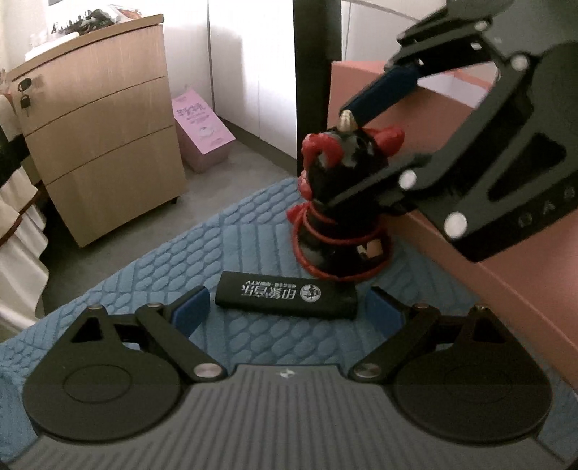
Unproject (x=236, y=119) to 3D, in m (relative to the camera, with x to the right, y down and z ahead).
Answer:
(-0.221, -0.458, 1.089)

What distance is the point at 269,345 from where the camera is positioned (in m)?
0.142

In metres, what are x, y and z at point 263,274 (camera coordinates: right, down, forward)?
(-0.016, 0.032, 0.176)

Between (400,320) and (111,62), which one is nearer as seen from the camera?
(400,320)

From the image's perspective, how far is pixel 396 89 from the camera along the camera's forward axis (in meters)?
0.127

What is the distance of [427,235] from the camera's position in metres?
0.179

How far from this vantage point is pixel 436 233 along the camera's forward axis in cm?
17.2

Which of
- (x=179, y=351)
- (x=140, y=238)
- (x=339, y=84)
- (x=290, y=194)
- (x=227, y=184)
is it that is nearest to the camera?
(x=179, y=351)

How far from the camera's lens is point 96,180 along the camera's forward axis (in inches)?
23.17

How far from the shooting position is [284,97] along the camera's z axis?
811mm

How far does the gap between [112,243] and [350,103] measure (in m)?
0.810

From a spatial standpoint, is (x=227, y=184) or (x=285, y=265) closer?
(x=285, y=265)

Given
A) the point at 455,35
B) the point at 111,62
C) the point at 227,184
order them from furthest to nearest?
1. the point at 227,184
2. the point at 111,62
3. the point at 455,35

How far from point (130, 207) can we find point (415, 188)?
2.674ft

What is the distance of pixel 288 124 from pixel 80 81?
0.657 metres

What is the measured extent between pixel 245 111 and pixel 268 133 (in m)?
0.164

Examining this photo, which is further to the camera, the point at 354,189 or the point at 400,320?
the point at 354,189

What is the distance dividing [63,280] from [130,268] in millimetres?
699

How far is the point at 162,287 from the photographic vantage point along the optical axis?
16.6 centimetres

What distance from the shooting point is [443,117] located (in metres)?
0.135

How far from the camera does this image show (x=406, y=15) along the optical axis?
237 millimetres

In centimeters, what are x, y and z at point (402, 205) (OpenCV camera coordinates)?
(4.7, -0.8, 10.5)

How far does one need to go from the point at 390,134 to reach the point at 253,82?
2.970 ft
